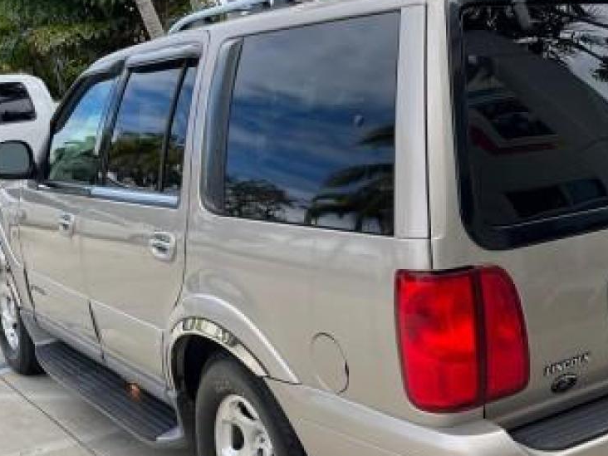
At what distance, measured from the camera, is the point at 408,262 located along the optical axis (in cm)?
230

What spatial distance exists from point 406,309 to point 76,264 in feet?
7.70

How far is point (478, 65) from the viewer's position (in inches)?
96.1

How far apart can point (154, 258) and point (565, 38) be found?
5.50 feet

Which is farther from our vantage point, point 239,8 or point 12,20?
point 12,20

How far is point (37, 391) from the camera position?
552 centimetres

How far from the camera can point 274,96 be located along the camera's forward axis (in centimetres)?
296

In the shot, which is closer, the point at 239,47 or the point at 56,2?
the point at 239,47

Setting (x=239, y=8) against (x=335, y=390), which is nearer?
(x=335, y=390)

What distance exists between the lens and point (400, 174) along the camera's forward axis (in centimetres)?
238

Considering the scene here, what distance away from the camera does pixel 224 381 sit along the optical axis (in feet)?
10.2

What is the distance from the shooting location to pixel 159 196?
3485mm

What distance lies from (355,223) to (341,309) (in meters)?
0.23

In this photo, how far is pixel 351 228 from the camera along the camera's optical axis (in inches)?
99.3

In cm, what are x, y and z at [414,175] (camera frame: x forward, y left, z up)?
(234, -28, 13)

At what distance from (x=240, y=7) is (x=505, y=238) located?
5.48 feet

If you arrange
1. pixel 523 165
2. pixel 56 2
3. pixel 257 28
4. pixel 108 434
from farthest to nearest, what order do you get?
pixel 56 2 → pixel 108 434 → pixel 257 28 → pixel 523 165

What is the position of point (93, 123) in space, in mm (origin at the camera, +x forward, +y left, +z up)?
(4322, 936, 469)

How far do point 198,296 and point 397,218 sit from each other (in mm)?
1027

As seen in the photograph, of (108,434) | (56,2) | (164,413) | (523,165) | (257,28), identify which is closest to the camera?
(523,165)

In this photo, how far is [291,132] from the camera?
9.34 ft

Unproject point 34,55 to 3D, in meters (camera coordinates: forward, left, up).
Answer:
(20.69, 5.69, 3.68)

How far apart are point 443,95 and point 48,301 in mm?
3009
